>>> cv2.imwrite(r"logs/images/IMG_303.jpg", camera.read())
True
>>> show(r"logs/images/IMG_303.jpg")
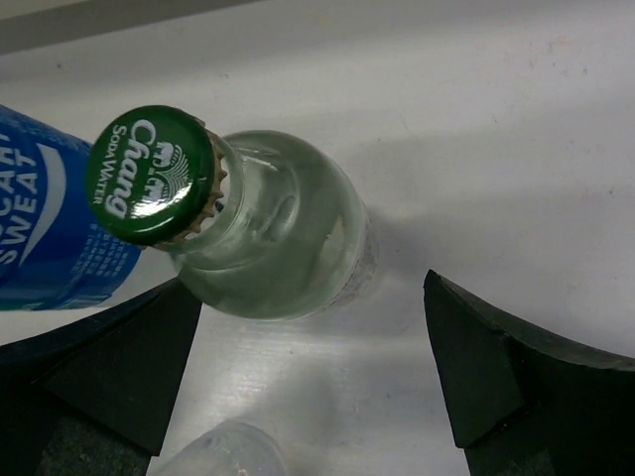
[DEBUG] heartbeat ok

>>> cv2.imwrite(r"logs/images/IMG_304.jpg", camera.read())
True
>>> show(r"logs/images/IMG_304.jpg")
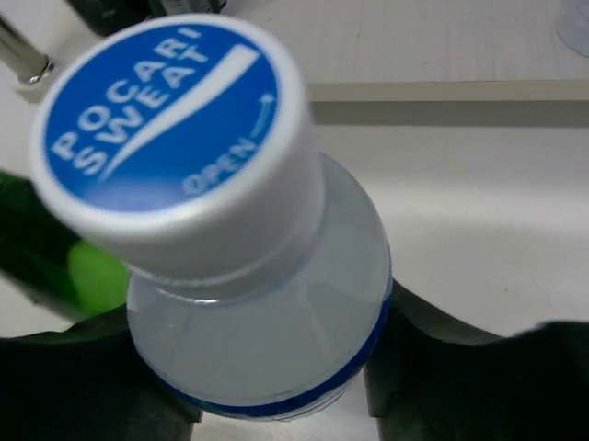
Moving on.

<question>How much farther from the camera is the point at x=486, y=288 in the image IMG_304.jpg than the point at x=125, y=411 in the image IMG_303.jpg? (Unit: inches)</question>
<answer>4.9 inches</answer>
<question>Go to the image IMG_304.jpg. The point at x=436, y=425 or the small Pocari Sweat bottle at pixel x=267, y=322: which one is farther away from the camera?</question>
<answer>the small Pocari Sweat bottle at pixel x=267, y=322</answer>
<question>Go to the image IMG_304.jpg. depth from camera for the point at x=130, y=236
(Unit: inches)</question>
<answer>2.0 inches</answer>
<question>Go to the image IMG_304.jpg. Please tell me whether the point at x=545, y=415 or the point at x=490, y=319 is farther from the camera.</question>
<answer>the point at x=490, y=319</answer>
